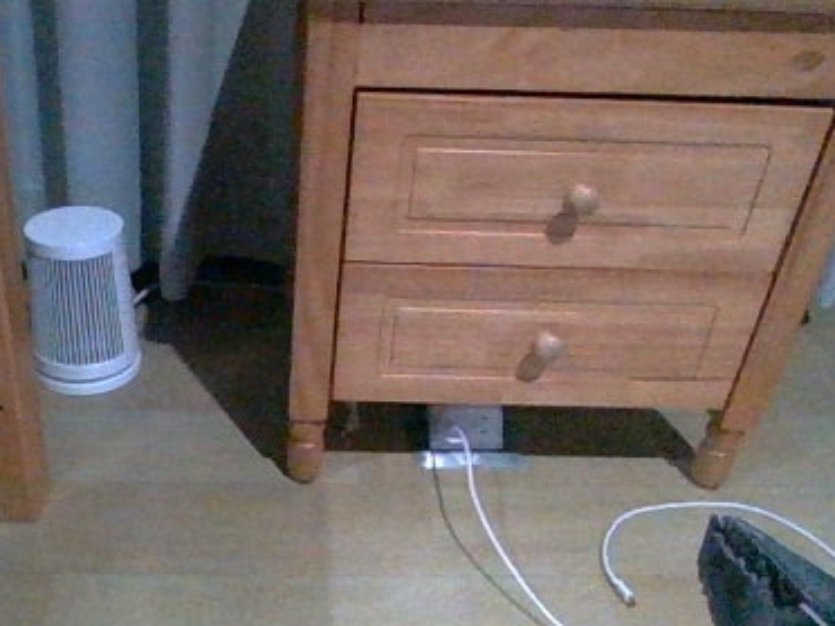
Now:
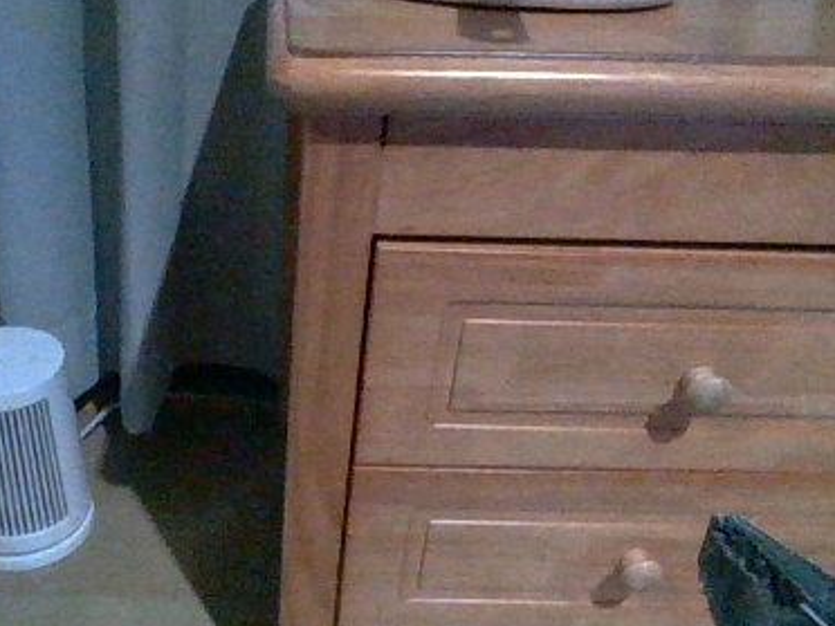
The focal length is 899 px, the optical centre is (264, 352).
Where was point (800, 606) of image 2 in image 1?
on the gripper
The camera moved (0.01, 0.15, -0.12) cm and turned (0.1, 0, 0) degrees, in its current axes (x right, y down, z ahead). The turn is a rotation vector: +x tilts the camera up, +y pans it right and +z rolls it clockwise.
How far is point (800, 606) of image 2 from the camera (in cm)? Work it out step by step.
Same point in image 1: it moves with the camera, so can't triangulate
Estimated depth ≈ 8.2 cm
